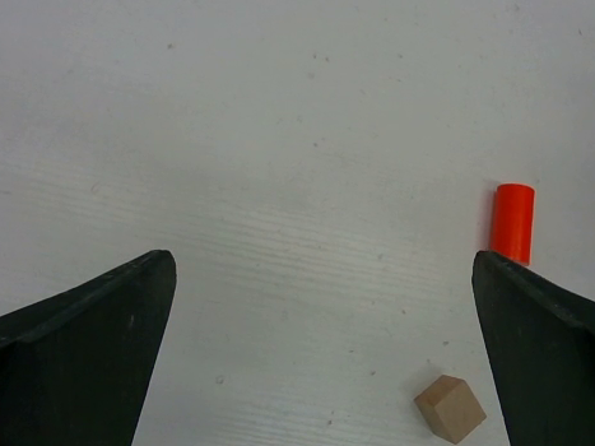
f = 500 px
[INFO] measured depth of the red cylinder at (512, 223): 30.7 cm
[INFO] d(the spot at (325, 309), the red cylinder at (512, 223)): 13.3 cm
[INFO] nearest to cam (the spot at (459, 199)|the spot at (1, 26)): the spot at (1, 26)
